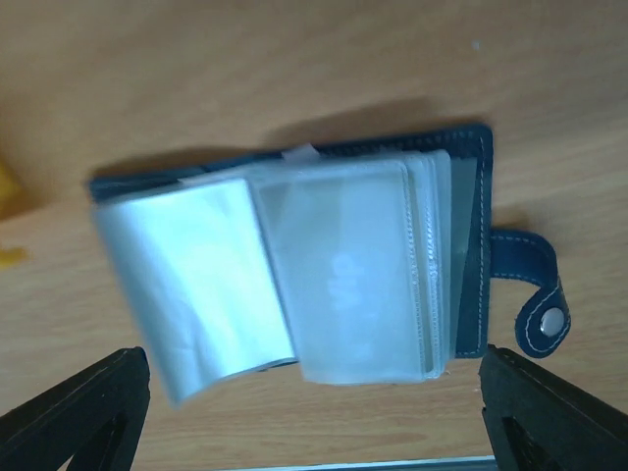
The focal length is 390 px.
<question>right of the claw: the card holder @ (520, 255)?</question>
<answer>yes</answer>
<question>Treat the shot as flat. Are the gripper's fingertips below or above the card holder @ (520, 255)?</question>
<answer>below</answer>
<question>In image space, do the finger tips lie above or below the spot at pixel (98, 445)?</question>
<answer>above</answer>
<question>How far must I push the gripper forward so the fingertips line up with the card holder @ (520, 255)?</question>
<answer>around 5.6 cm</answer>
